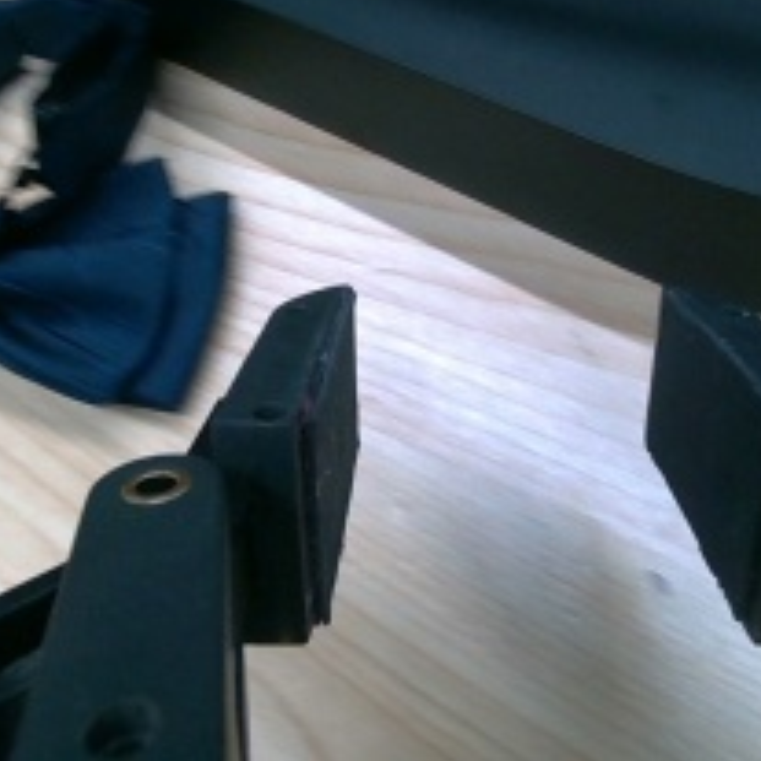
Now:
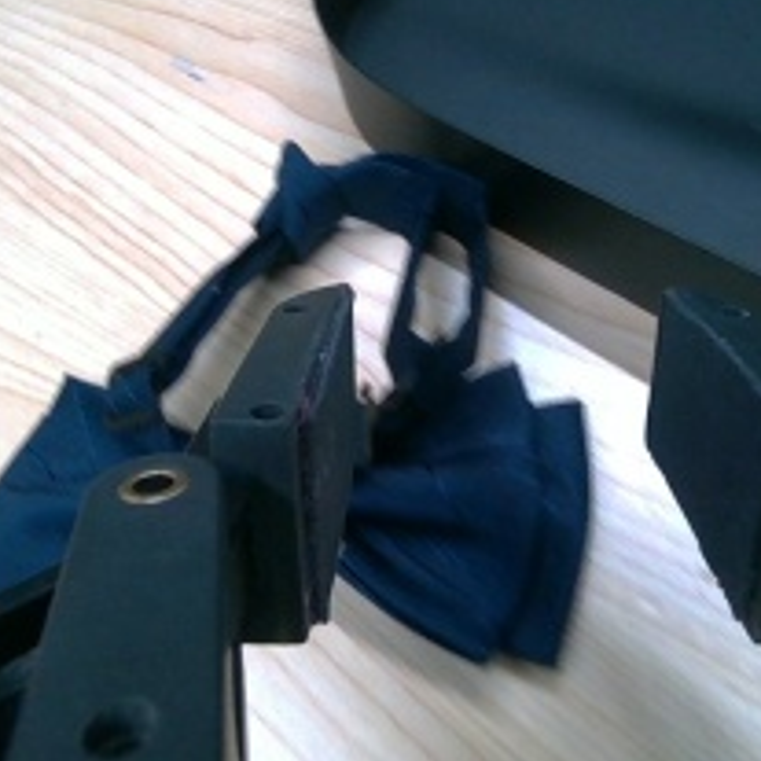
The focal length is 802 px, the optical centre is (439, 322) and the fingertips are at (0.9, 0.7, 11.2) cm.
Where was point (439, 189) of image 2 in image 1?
[108, 18]
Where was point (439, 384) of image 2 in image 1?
[86, 181]
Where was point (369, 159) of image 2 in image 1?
out of view
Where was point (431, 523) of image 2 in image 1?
[66, 296]
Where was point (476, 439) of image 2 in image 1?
[116, 224]
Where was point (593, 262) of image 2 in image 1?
[268, 86]
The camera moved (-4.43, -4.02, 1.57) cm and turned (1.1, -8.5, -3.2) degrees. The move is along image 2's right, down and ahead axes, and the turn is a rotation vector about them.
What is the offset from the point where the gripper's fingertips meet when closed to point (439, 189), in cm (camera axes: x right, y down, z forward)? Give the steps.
Match in image 1: (108, 18)
Lens distortion: small
With the camera's turn undone = (108, 18) rotated by (-1.1, 8.5, 3.2) degrees = (258, 35)
Parallax in x = 258 − 439 = -181 px
Pixels from centre = 258 − 439 = -181 px
Depth = (focal length × move right − pixels from centre × move ahead) ÷ parallax = (802 × (-4.43) − (-181) × 1.57) ÷ (-181) = (-3552.86 − (-284.17)) ÷ (-181) = -3268.69 ÷ (-181) = 18.1 cm
Right of the camera = (x − centre x) × depth ÷ focal length = (439 − 439) × 18.1 ÷ 802 = 0.0 cm
Down from the camera = (y − centre y) × depth ÷ focal length = (189 − 322) × 18.1 ÷ 802 = -3.0 cm
Offset = (right, down, depth) − fingertips = (0.0, -3.0, 18.1) − (0.9, 0.7, 11.2) = (-0.9, -3.7, 6.9) cm
Between the fingers? no
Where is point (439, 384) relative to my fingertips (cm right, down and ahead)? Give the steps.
Match in image 1: (86, 181)
Lens distortion: small
With the camera's turn undone = (86, 181) rotated by (-1.1, 8.5, 3.2) degrees = (228, 188)
Parallax in x = 228 − 439 = -211 px
Pixels from centre = 228 − 439 = -211 px
Depth = (focal length × move right − pixels from centre × move ahead) ÷ parallax = (802 × (-4.43) − (-211) × 1.57) ÷ (-211) = (-3552.86 − (-331.27)) ÷ (-211) = -3221.59 ÷ (-211) = 15.3 cm
Right of the camera = (x − centre x) × depth ÷ focal length = (439 − 439) × 15.3 ÷ 802 = 0.0 cm
Down from the camera = (y − centre y) × depth ÷ focal length = (384 − 322) × 15.3 ÷ 802 = 1.2 cm
Offset = (right, down, depth) − fingertips = (0.0, 1.2, 15.3) − (0.9, 0.7, 11.2) = (-0.9, 0.5, 4.1) cm
Between the fingers? no
